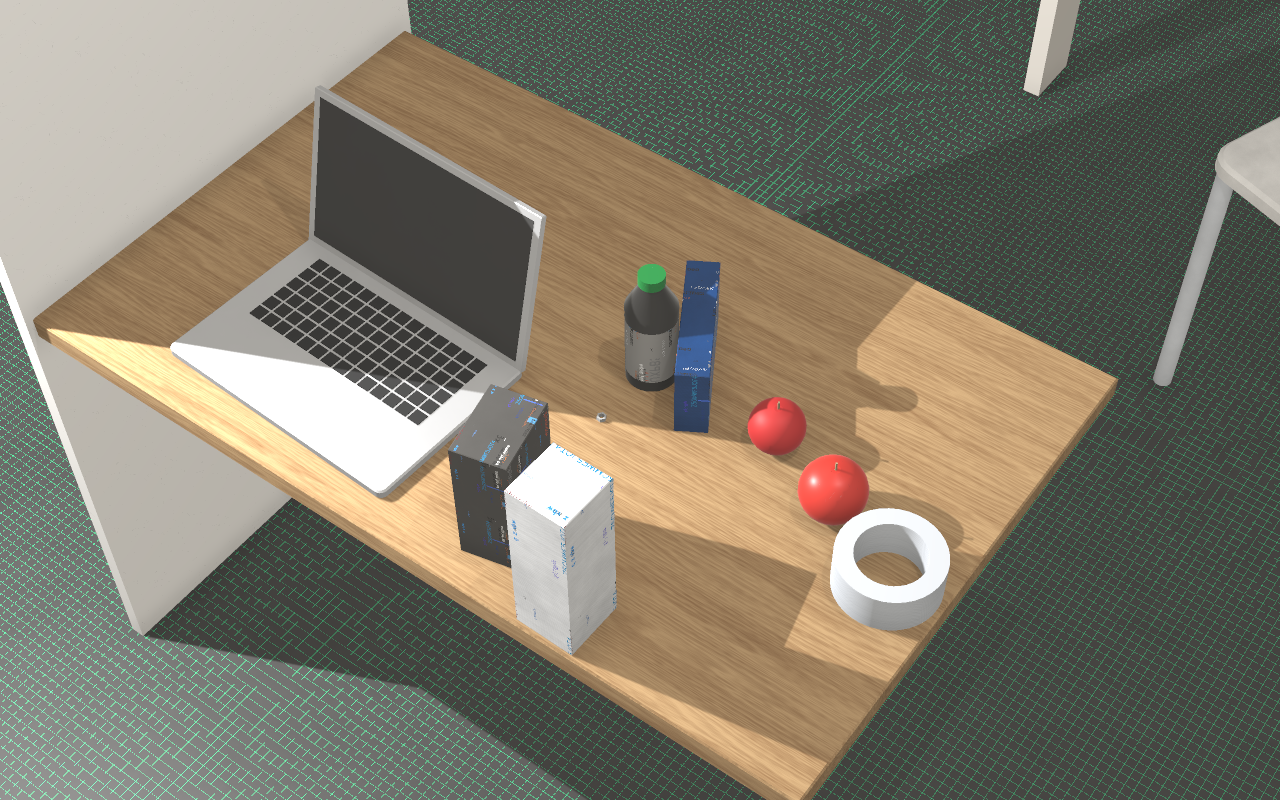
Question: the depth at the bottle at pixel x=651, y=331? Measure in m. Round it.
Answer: approximately 2.0 meters

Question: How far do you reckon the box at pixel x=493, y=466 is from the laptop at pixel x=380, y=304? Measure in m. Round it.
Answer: approximately 0.4 meters

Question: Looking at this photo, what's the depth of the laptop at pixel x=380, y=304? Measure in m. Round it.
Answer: approximately 2.1 meters

